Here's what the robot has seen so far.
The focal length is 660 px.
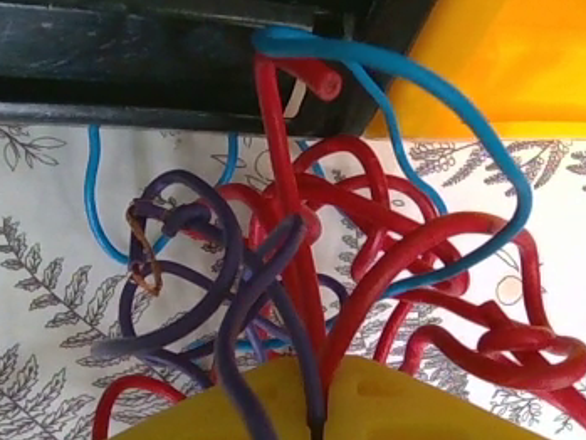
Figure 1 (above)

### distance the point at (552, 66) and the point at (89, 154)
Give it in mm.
93

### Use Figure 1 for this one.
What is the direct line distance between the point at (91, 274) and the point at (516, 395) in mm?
113

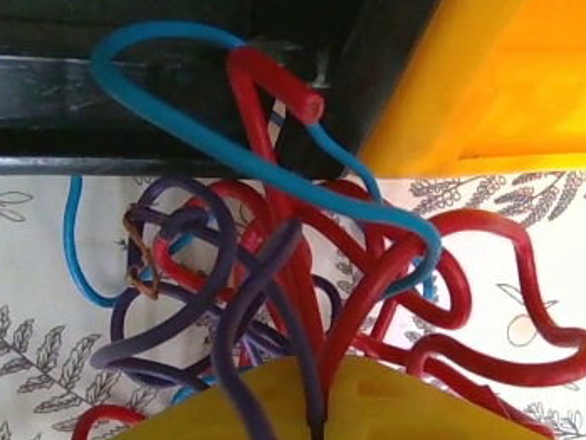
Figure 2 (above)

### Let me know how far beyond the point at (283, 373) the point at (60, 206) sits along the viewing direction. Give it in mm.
39

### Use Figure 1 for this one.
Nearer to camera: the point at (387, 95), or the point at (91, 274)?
point at (387, 95)

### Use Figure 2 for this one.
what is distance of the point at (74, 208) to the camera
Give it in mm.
127

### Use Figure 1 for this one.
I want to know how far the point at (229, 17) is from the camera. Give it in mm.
94

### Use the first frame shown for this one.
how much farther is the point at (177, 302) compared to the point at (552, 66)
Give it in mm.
26

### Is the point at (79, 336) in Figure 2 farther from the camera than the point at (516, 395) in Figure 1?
no

